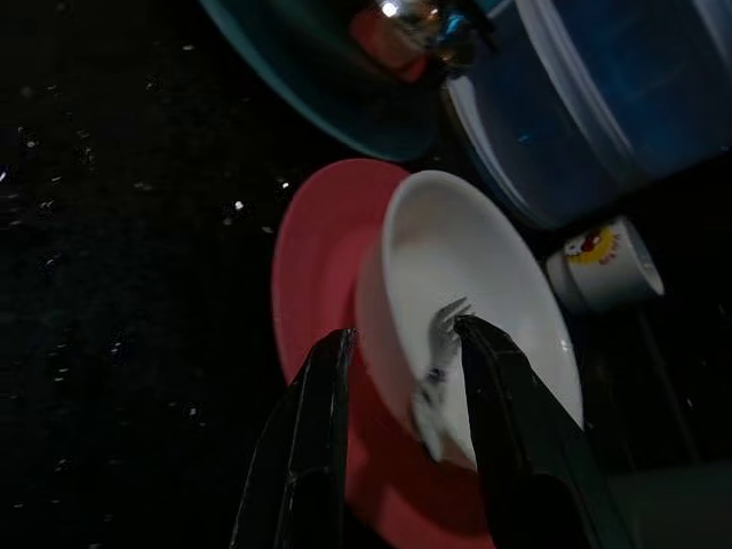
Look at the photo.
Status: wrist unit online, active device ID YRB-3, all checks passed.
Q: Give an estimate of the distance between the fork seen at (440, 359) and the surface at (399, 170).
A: approx 10.4 cm
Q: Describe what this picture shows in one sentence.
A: A dark, wet-looking surface holds several dishes, including a red plate, a bowl with a fork, a small cup with a cartoon print and a blue container, with dark gripper fingers reaching in from the bottom.
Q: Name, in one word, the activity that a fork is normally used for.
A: Eating
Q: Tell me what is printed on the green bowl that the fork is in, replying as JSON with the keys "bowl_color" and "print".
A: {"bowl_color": "white, not green", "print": null}
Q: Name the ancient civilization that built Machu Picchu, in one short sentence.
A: Machu Picchu was built by the Inca.
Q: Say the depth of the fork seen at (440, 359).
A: 22.1 cm from the camera.
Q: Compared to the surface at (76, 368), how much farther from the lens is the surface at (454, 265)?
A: About 10.9 cm further away.
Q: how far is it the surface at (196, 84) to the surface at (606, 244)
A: approx 36.6 cm
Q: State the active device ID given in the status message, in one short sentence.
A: The active device ID is YRB-3.
